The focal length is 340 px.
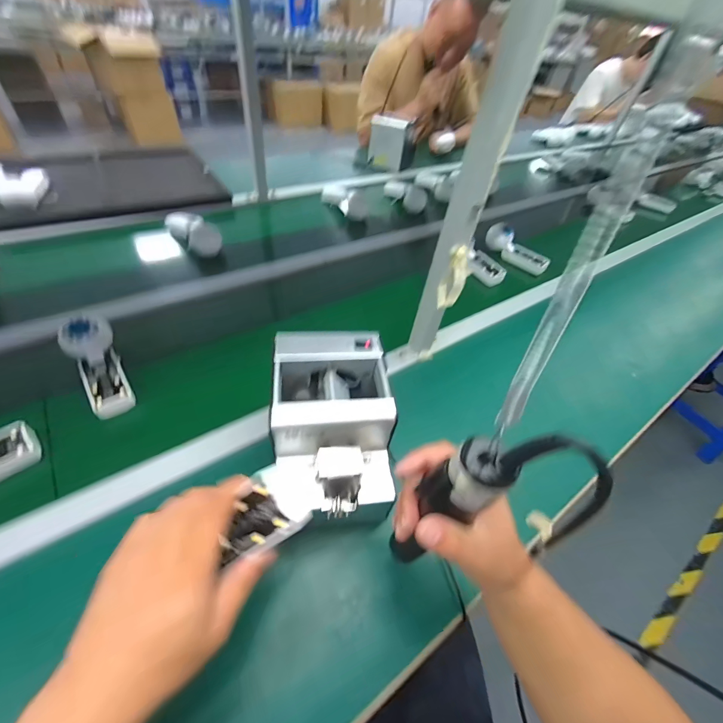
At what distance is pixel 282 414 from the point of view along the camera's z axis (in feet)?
1.068

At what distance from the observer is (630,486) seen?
1.364m

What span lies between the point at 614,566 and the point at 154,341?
177.9cm

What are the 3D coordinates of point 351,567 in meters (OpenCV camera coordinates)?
(-0.012, 0.241, 0.396)

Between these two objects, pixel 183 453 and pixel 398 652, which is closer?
pixel 398 652

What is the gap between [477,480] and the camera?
20.4 centimetres

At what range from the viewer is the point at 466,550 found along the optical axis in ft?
0.754

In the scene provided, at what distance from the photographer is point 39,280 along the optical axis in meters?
0.707

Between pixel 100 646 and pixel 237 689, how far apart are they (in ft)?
0.574

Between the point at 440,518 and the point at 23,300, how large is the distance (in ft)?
2.895

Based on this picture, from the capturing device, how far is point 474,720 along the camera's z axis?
43.2 centimetres

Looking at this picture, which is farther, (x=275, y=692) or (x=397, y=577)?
(x=397, y=577)

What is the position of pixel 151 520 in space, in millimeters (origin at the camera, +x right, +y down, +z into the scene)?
(-151, 114, 243)

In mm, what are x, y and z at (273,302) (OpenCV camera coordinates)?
(-303, -204, 1164)

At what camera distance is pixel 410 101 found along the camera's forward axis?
50.48 inches

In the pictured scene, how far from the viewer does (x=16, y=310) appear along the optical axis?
66.3 cm

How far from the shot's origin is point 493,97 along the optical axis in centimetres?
34.1

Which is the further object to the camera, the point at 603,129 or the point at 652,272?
the point at 603,129

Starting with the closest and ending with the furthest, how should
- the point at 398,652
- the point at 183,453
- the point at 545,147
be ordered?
1. the point at 398,652
2. the point at 183,453
3. the point at 545,147

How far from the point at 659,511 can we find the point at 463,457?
1.684 meters

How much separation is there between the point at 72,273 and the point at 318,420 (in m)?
0.785

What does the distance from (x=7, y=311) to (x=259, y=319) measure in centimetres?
60.0

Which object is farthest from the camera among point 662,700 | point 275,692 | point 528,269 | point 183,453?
point 528,269
